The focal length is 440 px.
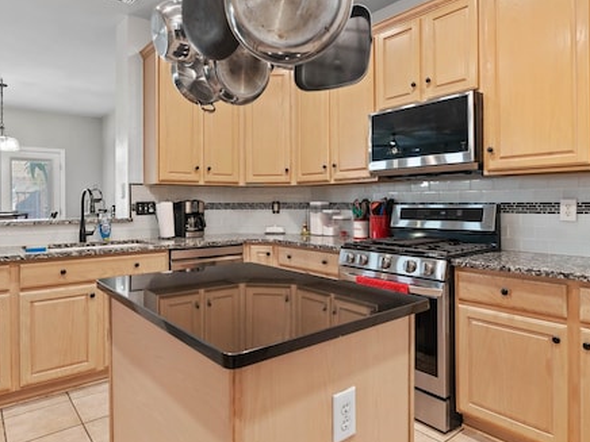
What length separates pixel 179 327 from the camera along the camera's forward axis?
3.24 feet

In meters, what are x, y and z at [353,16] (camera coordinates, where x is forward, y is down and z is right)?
(1.31, -0.63, 0.18)

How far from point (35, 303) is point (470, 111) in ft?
8.92

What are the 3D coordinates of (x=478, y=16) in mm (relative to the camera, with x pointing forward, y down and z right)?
(2383, -1148, 1028)

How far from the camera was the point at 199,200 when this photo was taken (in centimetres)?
368

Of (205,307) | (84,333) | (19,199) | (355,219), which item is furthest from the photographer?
(19,199)

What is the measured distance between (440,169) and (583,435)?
1.44 meters

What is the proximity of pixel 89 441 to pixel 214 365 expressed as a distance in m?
1.75

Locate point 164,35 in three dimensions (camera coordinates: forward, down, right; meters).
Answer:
(1.33, -0.58, -0.41)

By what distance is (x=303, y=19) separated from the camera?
91 cm

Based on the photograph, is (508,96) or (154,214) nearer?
(508,96)

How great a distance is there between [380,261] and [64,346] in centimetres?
197

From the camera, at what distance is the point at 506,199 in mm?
2631

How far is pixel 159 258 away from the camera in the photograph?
2995 millimetres

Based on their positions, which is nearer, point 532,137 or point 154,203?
point 532,137

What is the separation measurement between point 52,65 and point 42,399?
3.61 metres

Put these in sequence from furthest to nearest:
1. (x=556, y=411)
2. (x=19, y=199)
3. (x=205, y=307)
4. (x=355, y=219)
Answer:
1. (x=19, y=199)
2. (x=355, y=219)
3. (x=556, y=411)
4. (x=205, y=307)

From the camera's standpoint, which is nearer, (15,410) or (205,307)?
(205,307)

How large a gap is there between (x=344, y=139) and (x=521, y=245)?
140cm

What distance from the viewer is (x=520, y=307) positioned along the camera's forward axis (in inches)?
78.5

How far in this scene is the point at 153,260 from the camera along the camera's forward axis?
297cm

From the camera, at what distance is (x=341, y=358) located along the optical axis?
3.35ft

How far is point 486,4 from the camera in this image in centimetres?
234
